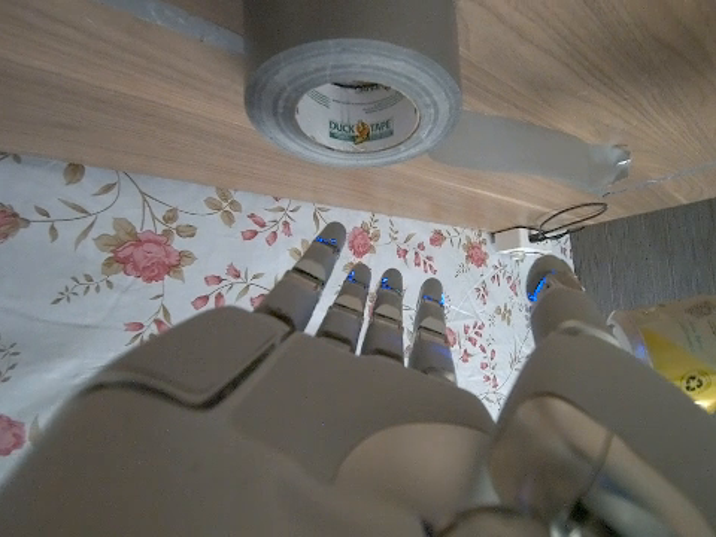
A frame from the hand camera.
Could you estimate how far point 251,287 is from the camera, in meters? approximately 0.48 metres
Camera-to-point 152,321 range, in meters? approximately 0.43 metres
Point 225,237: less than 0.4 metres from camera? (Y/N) N
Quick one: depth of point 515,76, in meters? approximately 0.24 metres
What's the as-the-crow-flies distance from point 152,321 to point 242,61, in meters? approximately 0.31 metres
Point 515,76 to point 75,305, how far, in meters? approximately 0.48 metres
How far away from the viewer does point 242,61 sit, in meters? approximately 0.24 metres
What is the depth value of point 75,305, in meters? approximately 0.40 metres
